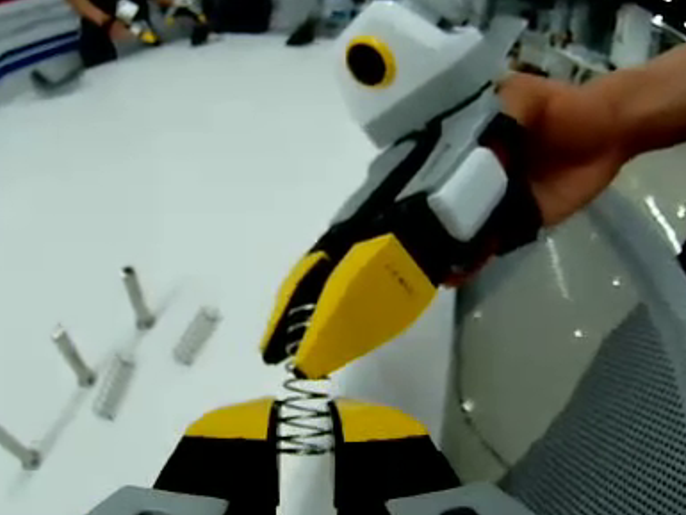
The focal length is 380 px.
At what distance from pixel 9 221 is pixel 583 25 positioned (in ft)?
22.931

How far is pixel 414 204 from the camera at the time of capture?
0.123 m

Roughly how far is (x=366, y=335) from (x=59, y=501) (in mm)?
223

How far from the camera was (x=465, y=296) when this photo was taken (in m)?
0.359

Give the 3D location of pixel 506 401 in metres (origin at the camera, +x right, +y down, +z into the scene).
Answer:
(0.130, 0.114, 0.263)

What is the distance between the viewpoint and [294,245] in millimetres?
370

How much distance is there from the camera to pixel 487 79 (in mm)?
152

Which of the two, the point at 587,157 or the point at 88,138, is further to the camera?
the point at 88,138

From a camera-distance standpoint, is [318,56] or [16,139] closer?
[16,139]

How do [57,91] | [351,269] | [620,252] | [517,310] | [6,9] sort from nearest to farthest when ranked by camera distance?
[351,269] < [620,252] < [517,310] < [57,91] < [6,9]

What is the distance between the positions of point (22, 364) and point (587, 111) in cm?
41.5

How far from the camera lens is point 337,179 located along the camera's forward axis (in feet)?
1.579

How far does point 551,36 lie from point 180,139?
649.5 centimetres

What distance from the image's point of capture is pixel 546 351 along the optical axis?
261 mm

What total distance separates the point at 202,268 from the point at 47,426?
19.8 cm

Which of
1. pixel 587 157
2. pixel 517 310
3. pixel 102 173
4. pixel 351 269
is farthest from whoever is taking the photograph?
pixel 102 173

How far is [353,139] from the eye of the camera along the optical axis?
587 mm

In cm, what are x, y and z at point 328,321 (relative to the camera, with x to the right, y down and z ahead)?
(-0.4, 1.9, 11.0)

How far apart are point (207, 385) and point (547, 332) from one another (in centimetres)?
25.9

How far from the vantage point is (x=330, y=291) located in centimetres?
11.6

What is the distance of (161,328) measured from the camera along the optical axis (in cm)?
27.1

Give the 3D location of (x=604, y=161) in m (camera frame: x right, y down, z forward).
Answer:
(0.145, -0.047, 0.166)

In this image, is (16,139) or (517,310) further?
(16,139)
